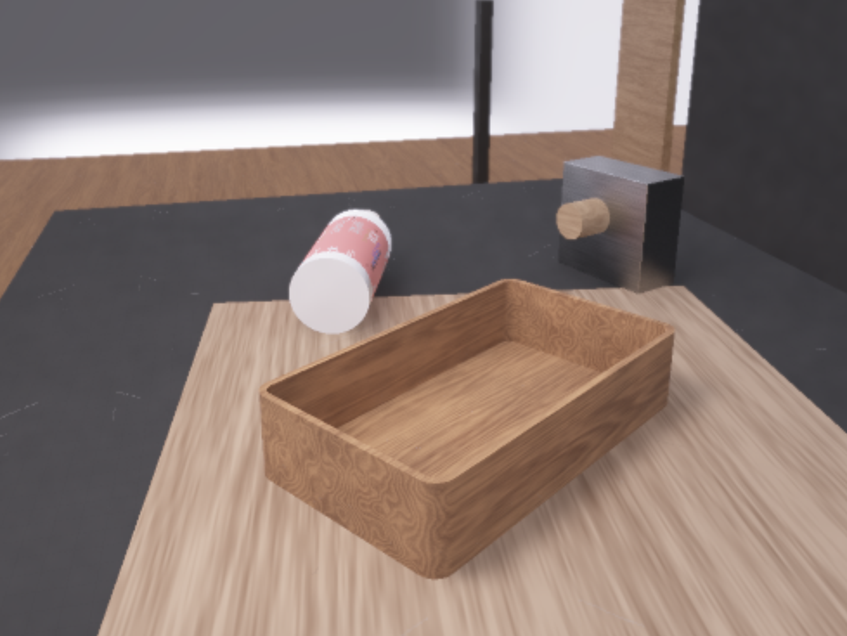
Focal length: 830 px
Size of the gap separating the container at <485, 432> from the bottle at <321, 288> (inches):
3.4
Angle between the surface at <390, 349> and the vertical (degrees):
0
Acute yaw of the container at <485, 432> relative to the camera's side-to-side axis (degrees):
48
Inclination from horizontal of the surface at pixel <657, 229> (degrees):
90
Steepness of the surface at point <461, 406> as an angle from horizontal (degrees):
0
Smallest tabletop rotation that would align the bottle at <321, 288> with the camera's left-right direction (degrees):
85
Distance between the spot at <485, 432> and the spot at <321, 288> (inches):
7.9
